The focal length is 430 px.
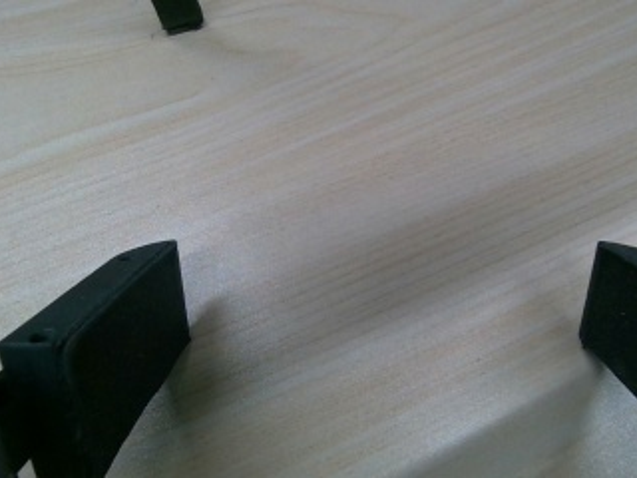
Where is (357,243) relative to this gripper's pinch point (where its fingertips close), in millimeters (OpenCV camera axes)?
(-6, -5, 15)

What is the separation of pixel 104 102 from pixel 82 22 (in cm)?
4.7

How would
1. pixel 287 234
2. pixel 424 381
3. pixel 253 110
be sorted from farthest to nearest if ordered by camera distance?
1. pixel 253 110
2. pixel 287 234
3. pixel 424 381

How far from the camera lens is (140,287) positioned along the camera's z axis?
80 millimetres

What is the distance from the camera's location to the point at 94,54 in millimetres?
167

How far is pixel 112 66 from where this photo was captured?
16.4cm

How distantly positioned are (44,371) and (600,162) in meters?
0.16

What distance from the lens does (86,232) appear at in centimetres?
13.2

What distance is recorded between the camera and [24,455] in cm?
6.4

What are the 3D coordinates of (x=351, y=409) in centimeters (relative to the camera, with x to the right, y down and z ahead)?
(0.8, 4.2, 10.6)

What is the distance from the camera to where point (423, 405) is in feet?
0.35

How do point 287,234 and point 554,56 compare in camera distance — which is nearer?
point 287,234

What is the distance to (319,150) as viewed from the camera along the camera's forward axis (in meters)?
0.14

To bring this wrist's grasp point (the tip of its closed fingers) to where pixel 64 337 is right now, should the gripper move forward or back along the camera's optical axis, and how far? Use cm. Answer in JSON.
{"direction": "back", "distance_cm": 4.7}

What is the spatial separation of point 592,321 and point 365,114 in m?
0.10

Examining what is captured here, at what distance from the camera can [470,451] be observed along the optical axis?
0.10 meters

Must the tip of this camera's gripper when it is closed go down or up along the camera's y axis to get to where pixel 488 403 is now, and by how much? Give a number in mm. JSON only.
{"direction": "down", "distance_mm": 35}

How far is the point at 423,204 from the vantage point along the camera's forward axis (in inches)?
5.21

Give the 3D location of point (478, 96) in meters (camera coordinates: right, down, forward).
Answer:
(0.058, -0.052, 0.153)

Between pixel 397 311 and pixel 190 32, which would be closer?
pixel 397 311

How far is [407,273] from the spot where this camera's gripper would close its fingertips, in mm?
13

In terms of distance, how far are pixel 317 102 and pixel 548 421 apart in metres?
0.12

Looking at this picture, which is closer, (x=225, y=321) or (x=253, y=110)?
(x=225, y=321)

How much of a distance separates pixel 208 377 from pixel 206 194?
0.06 metres

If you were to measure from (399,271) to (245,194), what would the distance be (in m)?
0.05

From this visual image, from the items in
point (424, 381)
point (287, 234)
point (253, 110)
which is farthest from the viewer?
point (253, 110)

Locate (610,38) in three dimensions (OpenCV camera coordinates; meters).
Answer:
(0.118, -0.081, 0.165)
